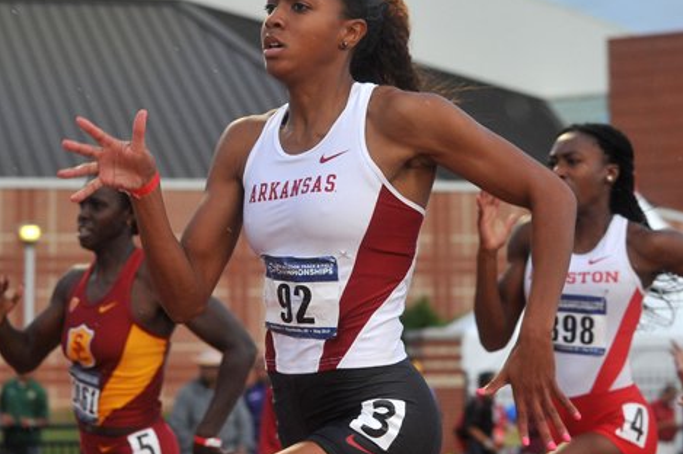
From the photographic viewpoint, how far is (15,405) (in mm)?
18486

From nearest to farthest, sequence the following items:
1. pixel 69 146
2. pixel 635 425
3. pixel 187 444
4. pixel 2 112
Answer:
pixel 69 146
pixel 635 425
pixel 187 444
pixel 2 112

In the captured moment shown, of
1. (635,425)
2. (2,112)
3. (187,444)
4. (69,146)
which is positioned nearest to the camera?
(69,146)

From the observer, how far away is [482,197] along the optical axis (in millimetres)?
6176

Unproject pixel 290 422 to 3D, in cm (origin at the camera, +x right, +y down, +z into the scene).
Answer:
(-15, 56, 516)

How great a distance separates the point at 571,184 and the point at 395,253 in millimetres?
2688

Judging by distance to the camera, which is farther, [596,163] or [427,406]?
[596,163]

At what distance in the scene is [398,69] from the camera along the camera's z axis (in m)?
5.65

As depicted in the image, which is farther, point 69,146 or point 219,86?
point 219,86

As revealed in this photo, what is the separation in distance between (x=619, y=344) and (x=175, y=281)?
2.74 metres

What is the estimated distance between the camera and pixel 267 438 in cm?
972

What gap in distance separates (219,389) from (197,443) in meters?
0.43

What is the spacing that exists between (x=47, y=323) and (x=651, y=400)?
50.4 feet

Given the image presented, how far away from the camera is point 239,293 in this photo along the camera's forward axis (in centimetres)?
4192

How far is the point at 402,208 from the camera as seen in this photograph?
5080 millimetres

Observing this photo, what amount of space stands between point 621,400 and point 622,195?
1.06 metres

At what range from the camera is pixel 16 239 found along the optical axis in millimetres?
41642

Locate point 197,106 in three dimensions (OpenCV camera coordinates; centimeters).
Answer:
(-361, -301, 4515)

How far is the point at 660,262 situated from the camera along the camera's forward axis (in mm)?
7511

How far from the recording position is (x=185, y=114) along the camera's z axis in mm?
44744

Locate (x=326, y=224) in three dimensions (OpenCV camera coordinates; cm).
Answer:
(-4, -1, 499)

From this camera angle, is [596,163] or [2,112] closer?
[596,163]

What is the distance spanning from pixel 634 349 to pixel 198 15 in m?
31.0
